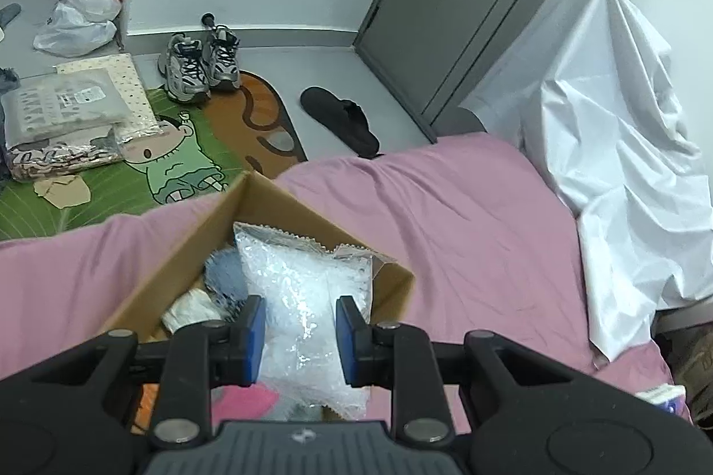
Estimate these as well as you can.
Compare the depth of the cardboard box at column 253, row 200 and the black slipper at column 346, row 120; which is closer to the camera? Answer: the cardboard box
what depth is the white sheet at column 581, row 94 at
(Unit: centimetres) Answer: roughly 60.2 cm
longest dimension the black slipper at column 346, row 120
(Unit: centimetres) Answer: roughly 28.2 cm
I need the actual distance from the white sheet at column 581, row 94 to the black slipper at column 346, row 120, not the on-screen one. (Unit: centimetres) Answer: roughly 70.2 cm
